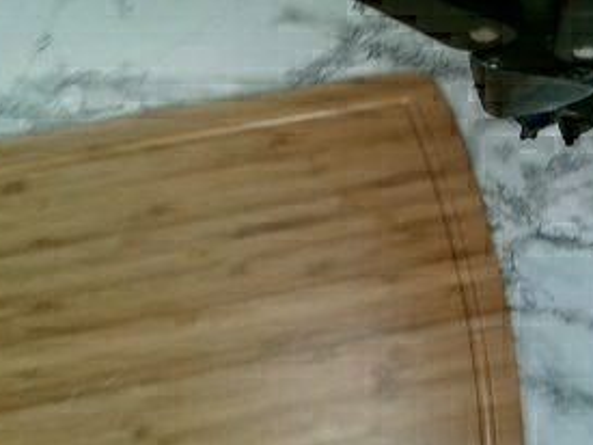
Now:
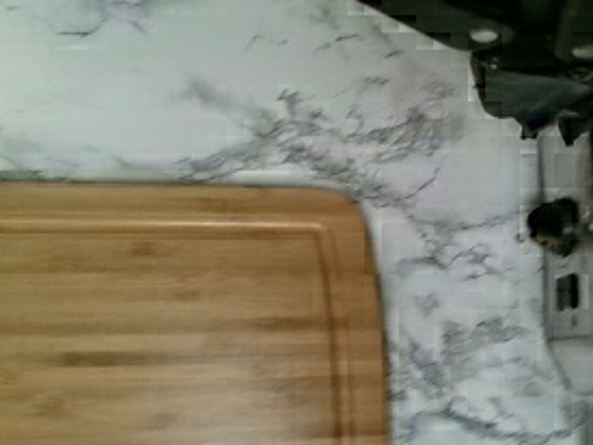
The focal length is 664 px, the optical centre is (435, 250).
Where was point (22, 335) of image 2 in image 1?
[204, 220]
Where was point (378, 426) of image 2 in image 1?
[484, 247]
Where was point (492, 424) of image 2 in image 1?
[577, 238]
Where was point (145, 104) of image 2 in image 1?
[251, 34]
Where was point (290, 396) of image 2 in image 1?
[412, 234]
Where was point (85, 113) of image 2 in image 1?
[208, 49]
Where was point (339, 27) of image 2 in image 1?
out of view
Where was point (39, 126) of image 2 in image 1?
[176, 66]
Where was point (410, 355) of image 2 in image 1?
[499, 194]
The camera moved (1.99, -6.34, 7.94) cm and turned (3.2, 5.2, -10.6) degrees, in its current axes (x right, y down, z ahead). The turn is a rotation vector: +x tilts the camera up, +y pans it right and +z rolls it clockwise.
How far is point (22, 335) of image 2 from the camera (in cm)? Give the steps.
In image 1: (204, 220)
Lens distortion: small
Corrected for the turn = (204, 220) rotated by (-3.2, -5.2, 10.6) degrees = (142, 207)
Disparity in y = 207 − 335 = -128 px
Pixels from centre = 207 − 250 = -43 px
Depth = (focal length × move down − pixels from centre × move ahead) ÷ disparity = (664 × (-6.34) − (-43) × 7.94) ÷ (-128) = (-4209.76 − (-341.42)) ÷ (-128) = -3868.34 ÷ (-128) = 30.2 cm
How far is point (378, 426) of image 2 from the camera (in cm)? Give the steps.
In image 1: (484, 247)
Lens distortion: small
Corrected for the turn = (484, 247) rotated by (-3.2, -5.2, 10.6) degrees = (420, 287)
Disparity in y = 287 − 426 = -139 px
Pixels from centre = 287 − 250 = 37 px
Depth = (focal length × move down − pixels from centre × move ahead) ÷ disparity = (664 × (-6.34) − 37 × 7.94) ÷ (-139) = (-4209.76 − 293.78) ÷ (-139) = -4503.54 ÷ (-139) = 32.4 cm
